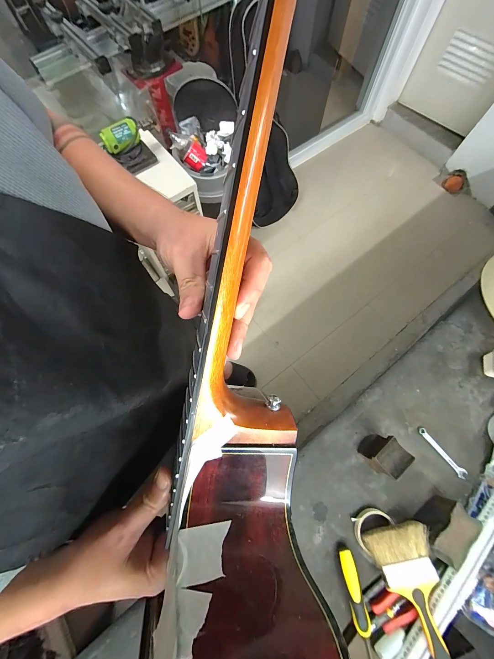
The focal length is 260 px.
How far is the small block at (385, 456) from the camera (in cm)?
57.6
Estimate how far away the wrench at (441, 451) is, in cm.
61.7
